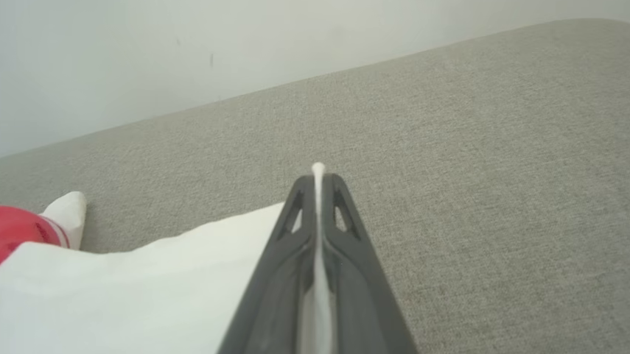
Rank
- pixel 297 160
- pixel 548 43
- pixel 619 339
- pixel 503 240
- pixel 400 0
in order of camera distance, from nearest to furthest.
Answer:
1. pixel 619 339
2. pixel 503 240
3. pixel 297 160
4. pixel 548 43
5. pixel 400 0

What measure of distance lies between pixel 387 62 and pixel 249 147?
0.174m

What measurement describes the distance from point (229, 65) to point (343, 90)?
26.1 centimetres

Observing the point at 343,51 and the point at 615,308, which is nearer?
the point at 615,308

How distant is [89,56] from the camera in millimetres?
505

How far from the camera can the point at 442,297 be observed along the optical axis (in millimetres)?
147

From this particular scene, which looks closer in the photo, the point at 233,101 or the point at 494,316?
the point at 494,316

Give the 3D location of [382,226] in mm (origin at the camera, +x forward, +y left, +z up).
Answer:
(182, -35, -25)

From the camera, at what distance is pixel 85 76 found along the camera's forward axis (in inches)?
20.54

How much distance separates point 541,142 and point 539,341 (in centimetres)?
12.3

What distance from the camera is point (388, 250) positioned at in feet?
0.560

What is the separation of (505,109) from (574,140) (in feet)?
0.162

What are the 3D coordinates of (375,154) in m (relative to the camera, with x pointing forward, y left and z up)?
(0.229, -0.039, 0.014)

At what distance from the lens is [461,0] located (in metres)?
0.470

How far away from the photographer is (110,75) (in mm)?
521

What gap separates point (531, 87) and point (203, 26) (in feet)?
1.348

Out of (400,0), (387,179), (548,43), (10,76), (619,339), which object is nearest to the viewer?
(619,339)

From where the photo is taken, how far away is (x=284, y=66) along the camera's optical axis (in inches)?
20.44

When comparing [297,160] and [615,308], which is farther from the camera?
[297,160]

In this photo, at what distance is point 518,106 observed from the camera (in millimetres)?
236

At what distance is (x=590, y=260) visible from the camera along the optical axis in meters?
0.144

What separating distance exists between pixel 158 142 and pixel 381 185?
0.710ft

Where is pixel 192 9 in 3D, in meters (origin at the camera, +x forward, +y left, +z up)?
(0.473, 0.160, 0.221)
